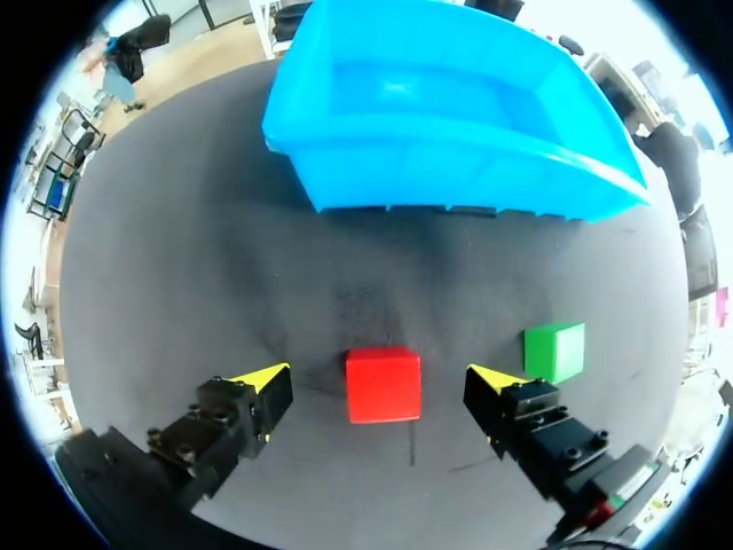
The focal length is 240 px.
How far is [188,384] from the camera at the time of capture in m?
0.107

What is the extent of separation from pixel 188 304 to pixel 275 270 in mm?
65

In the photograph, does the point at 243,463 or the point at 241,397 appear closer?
the point at 241,397

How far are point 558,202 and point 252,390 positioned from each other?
0.180 metres

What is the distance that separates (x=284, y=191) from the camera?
127 millimetres

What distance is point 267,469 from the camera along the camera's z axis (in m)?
0.104

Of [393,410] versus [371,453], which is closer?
[393,410]

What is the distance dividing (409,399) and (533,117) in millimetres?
240

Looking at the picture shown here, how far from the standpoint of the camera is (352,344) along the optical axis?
11.9cm

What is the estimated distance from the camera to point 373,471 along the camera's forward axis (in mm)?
109

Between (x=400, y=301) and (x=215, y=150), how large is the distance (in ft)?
0.554

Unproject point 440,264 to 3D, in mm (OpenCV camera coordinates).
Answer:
(34, -9, 127)

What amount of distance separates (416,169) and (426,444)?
14.1cm

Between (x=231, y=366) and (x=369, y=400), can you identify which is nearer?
(x=369, y=400)

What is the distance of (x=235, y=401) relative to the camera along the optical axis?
5.9cm

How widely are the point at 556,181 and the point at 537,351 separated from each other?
0.304 ft

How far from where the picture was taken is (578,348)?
96 millimetres

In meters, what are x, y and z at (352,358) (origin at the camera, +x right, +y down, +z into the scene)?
(-0.011, 0.033, 0.100)

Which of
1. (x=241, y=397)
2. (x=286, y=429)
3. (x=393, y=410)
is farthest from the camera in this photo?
(x=286, y=429)

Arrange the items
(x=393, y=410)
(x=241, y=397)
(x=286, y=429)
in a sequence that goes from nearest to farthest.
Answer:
1. (x=241, y=397)
2. (x=393, y=410)
3. (x=286, y=429)

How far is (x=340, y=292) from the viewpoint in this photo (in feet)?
0.399

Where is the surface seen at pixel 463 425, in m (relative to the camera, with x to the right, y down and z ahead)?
(0.050, 0.085, 0.116)

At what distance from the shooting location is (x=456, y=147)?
6.7 cm
